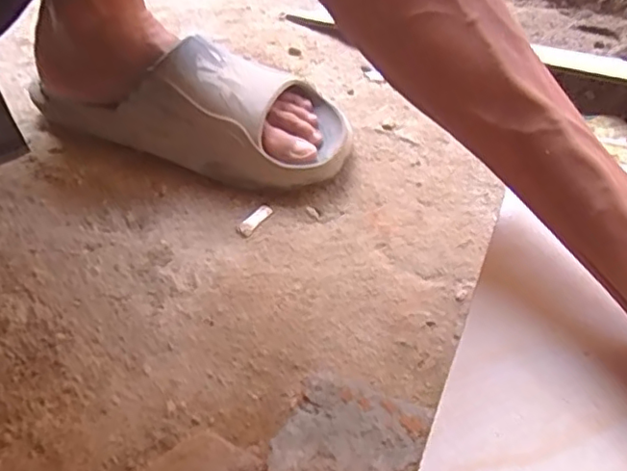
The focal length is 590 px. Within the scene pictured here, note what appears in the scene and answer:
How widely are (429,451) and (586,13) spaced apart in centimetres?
76.9

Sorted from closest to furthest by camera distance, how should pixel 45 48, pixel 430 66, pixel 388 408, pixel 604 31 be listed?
pixel 388 408
pixel 430 66
pixel 45 48
pixel 604 31

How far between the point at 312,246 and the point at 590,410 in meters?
0.264

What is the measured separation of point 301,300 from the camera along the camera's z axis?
426mm

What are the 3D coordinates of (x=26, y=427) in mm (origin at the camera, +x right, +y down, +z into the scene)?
(-165, 114, 362)

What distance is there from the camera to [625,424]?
0.243 meters

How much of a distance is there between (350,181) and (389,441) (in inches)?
11.85

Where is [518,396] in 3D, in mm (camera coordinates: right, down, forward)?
(95, 74, 256)

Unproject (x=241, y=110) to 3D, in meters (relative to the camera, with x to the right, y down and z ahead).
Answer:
(-0.055, -0.100, 0.503)

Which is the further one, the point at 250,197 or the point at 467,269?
the point at 250,197

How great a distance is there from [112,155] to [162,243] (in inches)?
4.82

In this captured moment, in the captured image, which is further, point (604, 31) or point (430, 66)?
point (604, 31)

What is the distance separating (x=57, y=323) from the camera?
0.419m

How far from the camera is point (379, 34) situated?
322 millimetres

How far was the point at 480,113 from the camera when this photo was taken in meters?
0.282

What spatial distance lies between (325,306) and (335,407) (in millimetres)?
155

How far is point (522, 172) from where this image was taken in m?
0.274

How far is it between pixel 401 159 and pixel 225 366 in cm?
25.8

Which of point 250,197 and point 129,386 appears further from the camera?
point 250,197

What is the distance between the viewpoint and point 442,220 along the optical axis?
0.480 m

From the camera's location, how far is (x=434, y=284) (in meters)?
0.432

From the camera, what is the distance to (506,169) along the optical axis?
11.12 inches

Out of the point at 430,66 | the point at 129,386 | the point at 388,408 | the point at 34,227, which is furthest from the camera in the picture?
the point at 34,227
